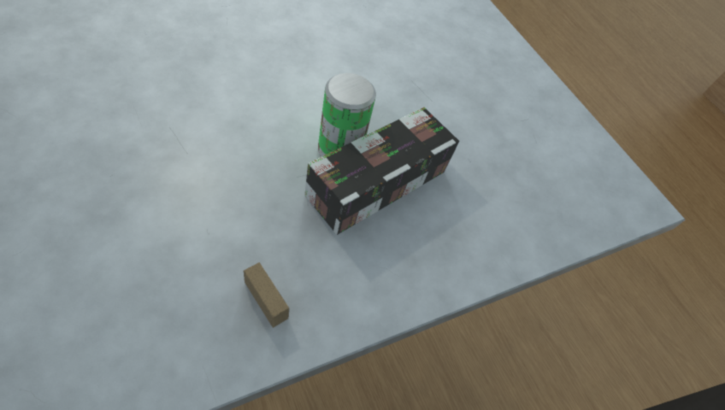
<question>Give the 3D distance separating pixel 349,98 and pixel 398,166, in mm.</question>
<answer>About 107 mm</answer>
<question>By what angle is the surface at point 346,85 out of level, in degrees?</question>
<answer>About 0 deg</answer>
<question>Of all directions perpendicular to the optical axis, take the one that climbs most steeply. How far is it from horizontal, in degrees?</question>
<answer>About 35 deg</answer>
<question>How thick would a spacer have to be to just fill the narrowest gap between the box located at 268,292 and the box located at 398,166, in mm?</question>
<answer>About 111 mm</answer>
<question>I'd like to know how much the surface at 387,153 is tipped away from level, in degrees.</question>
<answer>About 0 deg</answer>
